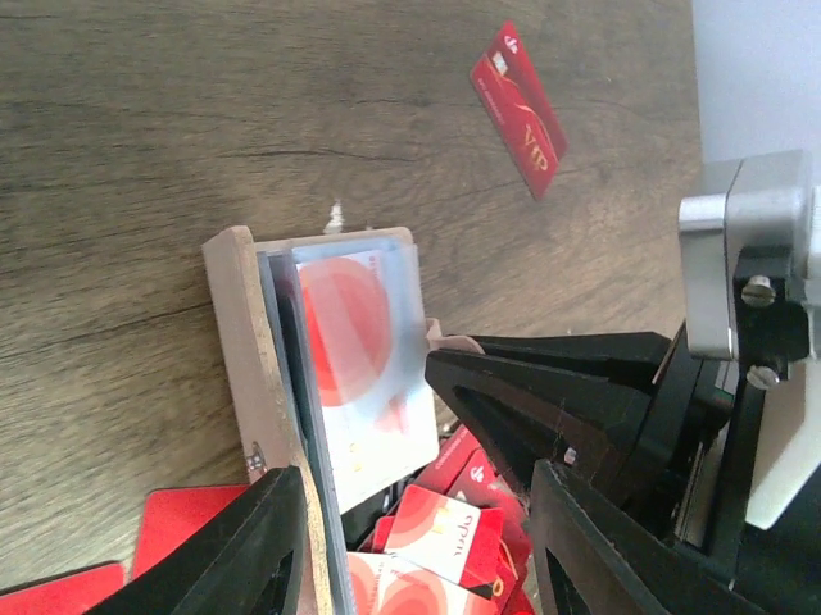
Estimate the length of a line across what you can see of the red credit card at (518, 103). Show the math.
Actual size ≈ 8.4 cm
Edges: (489, 46), (554, 175)
Size in the image = √((554 - 489)² + (175 - 46)²) = 144 px
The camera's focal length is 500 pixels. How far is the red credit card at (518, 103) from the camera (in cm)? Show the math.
Depth = focal length · actual size / size in the image = 500 · 8.4 / 144 = 29.2 cm
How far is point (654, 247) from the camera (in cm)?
43.7
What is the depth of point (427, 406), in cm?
21.6
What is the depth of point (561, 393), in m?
0.149
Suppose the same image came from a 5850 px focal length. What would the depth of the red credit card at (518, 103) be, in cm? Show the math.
Depth = focal length · actual size / size in the image = 5850 · 8.4 / 144 = 341.2 cm
